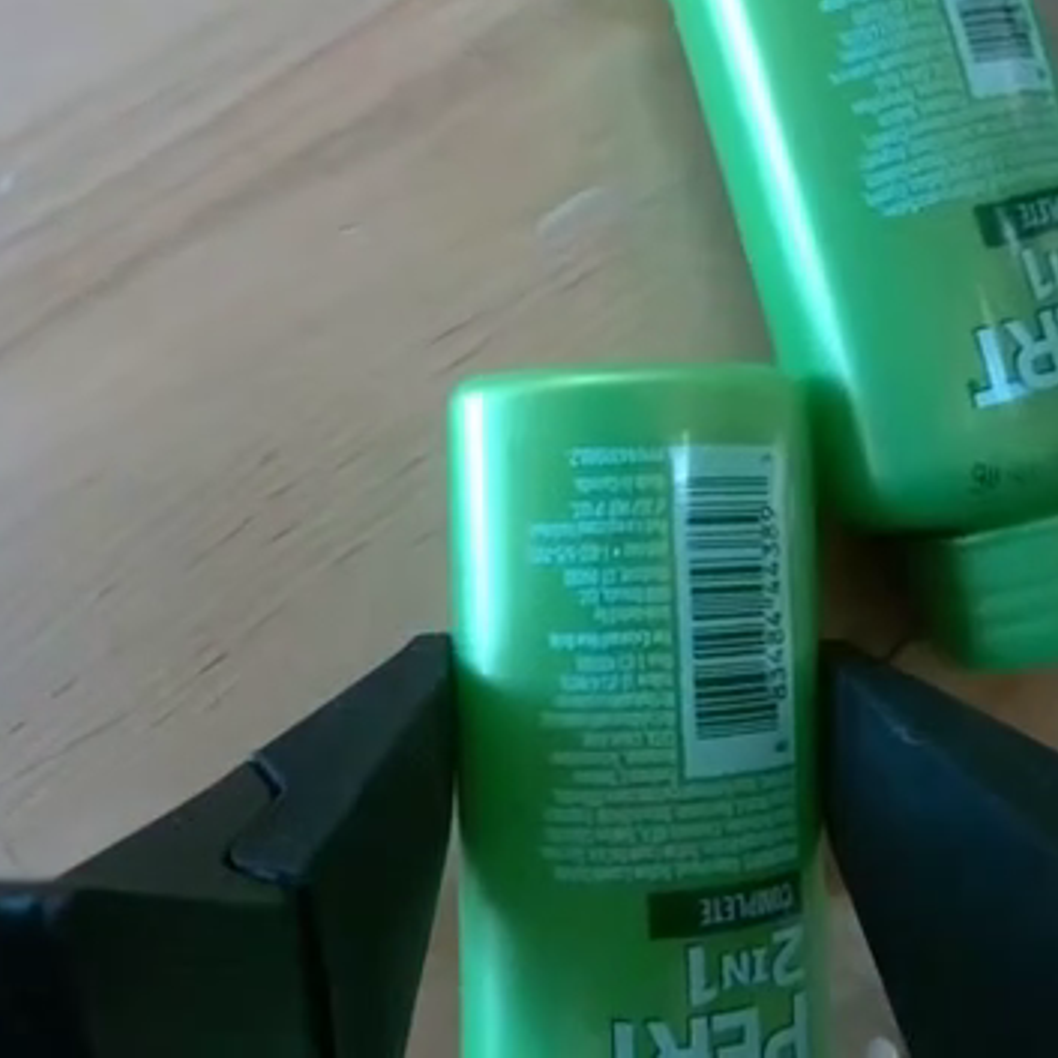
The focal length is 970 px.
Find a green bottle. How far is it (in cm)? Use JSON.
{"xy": [639, 894], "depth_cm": 8.5}
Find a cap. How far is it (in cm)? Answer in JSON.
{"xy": [1032, 597], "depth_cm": 9.6}
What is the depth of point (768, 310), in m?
0.102
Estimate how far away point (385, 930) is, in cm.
7.6
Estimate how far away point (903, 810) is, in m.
0.079
